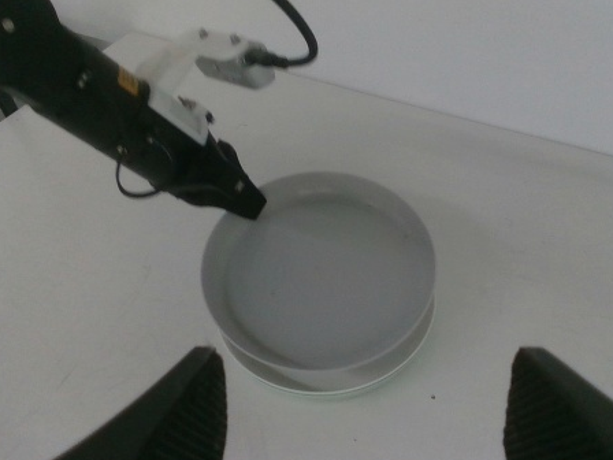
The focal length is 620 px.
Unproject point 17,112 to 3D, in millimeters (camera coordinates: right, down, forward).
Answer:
(-367, -149, 800)

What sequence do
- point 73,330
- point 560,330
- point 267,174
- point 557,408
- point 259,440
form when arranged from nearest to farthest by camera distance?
point 557,408
point 259,440
point 560,330
point 73,330
point 267,174

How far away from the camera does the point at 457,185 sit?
62.9cm

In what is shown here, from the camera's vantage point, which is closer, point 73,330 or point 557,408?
point 557,408

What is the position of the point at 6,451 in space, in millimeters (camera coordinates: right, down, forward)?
(-225, 166, 475)

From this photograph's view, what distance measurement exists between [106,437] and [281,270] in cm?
42.2

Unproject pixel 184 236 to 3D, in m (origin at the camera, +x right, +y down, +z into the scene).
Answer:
(-0.121, 0.006, 0.616)

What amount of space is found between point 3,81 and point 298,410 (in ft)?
0.981

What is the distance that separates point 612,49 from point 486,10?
0.410ft

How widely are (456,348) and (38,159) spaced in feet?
1.700

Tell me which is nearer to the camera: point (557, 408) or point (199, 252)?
point (557, 408)

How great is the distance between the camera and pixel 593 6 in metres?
0.556

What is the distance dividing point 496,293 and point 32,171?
1.712 ft

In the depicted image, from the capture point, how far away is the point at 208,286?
0.485 metres

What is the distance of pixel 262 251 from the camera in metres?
0.518

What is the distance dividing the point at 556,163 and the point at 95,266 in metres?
0.476

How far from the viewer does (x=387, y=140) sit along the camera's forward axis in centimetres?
69.1

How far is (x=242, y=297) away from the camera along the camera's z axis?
0.496 meters

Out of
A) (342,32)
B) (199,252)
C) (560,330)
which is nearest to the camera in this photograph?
(560,330)

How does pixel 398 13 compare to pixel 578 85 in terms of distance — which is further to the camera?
pixel 398 13

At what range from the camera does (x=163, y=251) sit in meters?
0.605

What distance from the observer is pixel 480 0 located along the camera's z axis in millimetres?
610

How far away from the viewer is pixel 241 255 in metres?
0.516
